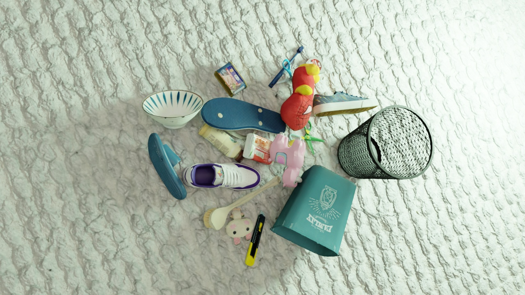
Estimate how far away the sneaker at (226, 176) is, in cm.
112.9
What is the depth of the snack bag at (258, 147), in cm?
118.0
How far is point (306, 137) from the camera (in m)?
1.26
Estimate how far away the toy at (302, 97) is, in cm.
121.2
